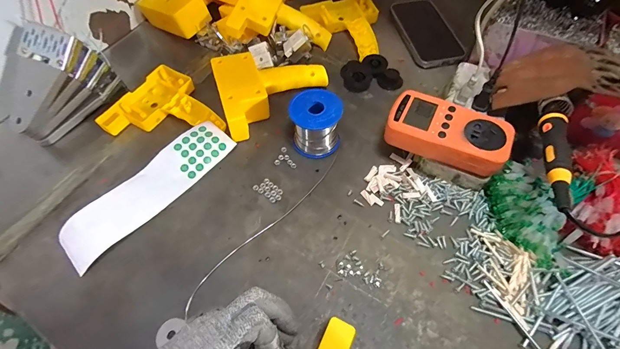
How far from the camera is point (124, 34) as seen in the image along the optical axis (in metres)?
0.525

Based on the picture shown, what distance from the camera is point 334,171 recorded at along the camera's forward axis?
37.7cm

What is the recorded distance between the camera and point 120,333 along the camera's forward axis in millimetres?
286

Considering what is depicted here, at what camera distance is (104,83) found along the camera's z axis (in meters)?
0.428

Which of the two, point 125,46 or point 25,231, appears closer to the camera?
point 25,231

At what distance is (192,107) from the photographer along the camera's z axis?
420 millimetres

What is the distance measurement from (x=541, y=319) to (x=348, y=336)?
19.0 cm

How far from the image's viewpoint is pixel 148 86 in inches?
17.45

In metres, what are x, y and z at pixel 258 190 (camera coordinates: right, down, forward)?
(-0.062, 0.020, 0.363)

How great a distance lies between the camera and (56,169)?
398 millimetres

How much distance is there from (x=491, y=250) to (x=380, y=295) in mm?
129

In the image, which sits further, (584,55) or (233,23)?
(233,23)

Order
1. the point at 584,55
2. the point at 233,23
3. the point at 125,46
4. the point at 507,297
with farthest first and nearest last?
1. the point at 125,46
2. the point at 233,23
3. the point at 584,55
4. the point at 507,297

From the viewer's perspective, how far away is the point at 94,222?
0.345m

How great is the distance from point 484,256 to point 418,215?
0.077 m

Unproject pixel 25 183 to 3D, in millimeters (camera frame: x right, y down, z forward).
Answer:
(-378, 12, 397)

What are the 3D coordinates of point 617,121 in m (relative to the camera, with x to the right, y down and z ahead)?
(0.351, -0.061, 0.341)

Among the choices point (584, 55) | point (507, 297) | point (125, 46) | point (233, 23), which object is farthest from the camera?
point (125, 46)

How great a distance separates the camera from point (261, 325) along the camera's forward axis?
0.735 ft

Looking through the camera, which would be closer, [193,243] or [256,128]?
[193,243]

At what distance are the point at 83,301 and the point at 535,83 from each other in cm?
54.9

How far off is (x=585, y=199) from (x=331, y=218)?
10.75 inches

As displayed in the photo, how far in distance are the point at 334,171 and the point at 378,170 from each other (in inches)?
2.15
